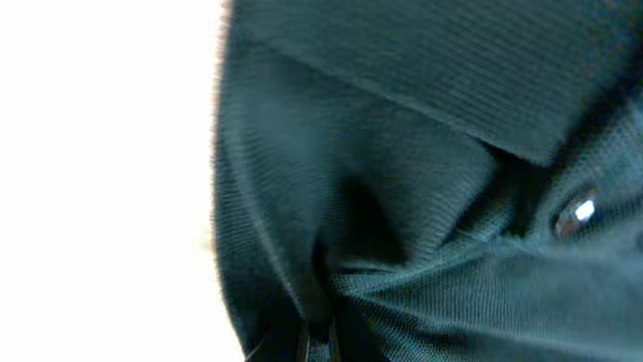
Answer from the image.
For the jaws to point directly at the shirt at (422, 201), the camera frame direction is up.
In this camera frame, the fingers aim at the button at (577, 213) once they move up.
Only counting the approach direction, the button at (577, 213) is forward of the fingertip plane by 0.6 inches.
From the hand's current position, the shirt at (422, 201) is to the right.
To grasp the button at (577, 213), the jaws have to slide right.
The shirt at (422, 201) appears at a camera distance of 3.5 inches.
